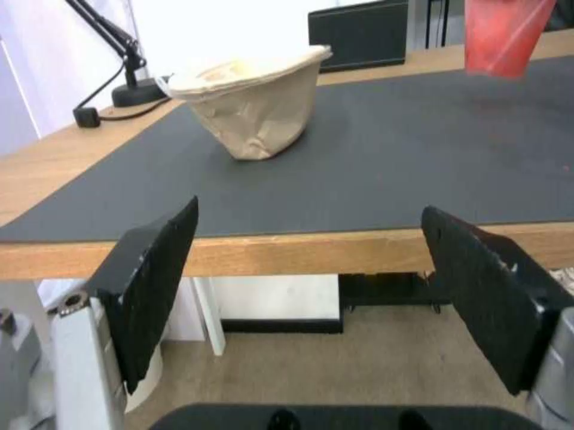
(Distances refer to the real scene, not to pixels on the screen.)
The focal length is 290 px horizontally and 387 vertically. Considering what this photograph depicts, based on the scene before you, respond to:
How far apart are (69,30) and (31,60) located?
6.09 inches

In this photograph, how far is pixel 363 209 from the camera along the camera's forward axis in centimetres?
21.2

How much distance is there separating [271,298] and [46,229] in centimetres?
94.0

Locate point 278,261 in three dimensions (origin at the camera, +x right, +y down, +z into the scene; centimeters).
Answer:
(-0.5, 2.4, 21.0)

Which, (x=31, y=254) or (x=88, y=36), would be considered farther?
(x=88, y=36)

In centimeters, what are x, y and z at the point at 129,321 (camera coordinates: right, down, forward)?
(-4.2, 2.1, 7.8)

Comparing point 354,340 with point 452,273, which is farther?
point 354,340

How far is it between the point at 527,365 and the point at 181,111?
53.8 cm

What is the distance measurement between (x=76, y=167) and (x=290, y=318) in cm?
92.3

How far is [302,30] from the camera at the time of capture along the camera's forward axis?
0.749m

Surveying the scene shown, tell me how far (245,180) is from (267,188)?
0.095 feet

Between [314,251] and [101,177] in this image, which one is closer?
[314,251]

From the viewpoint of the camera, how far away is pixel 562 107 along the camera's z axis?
0.995 feet

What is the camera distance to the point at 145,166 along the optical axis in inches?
13.20

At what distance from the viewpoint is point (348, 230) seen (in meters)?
0.198

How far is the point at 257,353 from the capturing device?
3.717 feet

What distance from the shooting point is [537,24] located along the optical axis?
0.870 feet

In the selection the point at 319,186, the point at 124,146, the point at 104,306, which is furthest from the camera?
the point at 124,146

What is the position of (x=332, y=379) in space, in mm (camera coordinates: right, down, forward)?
(163, 429, 1019)

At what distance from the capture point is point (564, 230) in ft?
0.560

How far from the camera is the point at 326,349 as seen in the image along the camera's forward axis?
1104 millimetres

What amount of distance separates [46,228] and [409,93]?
444 mm

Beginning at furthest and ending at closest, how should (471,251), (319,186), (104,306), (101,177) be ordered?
(101,177)
(319,186)
(471,251)
(104,306)
